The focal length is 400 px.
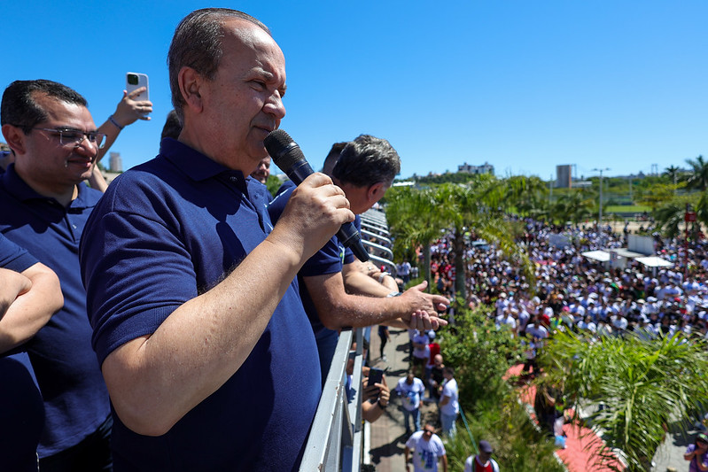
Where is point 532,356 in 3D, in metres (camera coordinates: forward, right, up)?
(11.69, 5.19, -3.49)

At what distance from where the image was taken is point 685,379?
5691mm

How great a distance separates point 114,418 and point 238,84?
1065 millimetres

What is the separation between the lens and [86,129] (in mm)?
2180

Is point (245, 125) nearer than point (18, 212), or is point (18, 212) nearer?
point (245, 125)

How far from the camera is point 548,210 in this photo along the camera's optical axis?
172 feet

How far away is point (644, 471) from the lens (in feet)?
17.2

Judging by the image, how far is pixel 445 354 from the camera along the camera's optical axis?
1077 cm

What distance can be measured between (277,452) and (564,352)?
6416mm

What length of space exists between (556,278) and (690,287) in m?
6.15

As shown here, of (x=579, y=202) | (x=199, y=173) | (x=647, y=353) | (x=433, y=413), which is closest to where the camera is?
(x=199, y=173)

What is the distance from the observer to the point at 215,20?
4.04 ft

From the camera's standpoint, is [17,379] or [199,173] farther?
[17,379]

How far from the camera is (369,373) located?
365 cm

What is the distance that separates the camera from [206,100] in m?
1.21

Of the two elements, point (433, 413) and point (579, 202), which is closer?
point (433, 413)

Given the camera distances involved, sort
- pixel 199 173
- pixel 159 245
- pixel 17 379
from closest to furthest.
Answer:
pixel 159 245, pixel 199 173, pixel 17 379

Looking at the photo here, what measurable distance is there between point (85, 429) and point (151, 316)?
1553 mm

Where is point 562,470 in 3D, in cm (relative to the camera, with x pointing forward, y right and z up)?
(679, 351, -396)

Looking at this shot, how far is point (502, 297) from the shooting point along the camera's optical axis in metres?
17.3

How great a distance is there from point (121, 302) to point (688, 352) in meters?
7.55

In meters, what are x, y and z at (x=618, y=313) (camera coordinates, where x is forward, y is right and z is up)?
(15.32, 10.07, -2.96)

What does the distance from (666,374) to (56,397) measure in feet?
23.2
